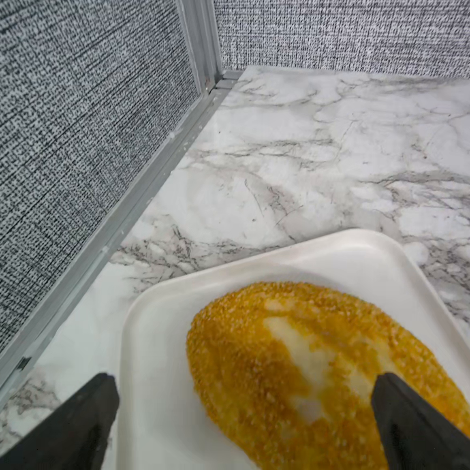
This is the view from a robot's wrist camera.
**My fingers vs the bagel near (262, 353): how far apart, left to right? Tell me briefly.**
Best guess: 0.4 in to the right.

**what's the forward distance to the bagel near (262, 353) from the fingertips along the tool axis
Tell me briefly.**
1.2 in in the pointing direction.

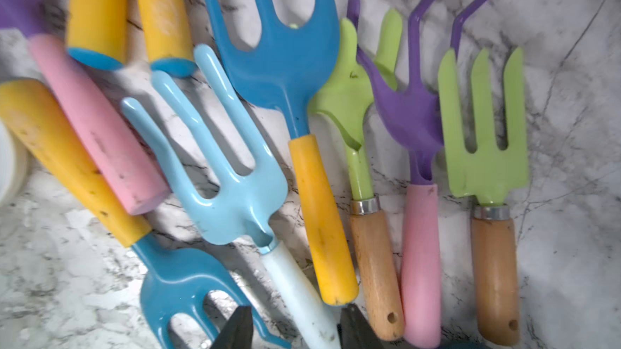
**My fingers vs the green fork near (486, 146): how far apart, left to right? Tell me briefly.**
Best guess: 5.0 in to the right.

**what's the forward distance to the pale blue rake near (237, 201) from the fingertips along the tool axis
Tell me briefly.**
2.7 in in the pointing direction.

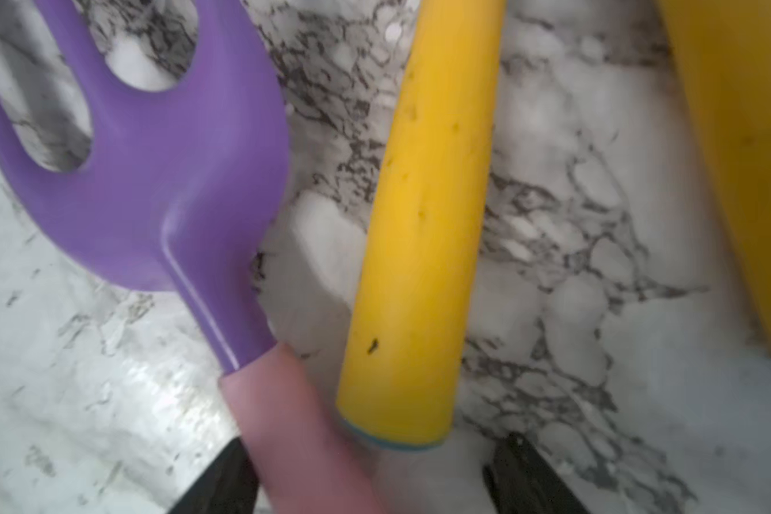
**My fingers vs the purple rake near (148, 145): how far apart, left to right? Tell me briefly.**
Best guess: 1.9 in to the left.

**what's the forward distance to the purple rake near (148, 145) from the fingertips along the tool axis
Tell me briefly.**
0.8 in in the pointing direction.

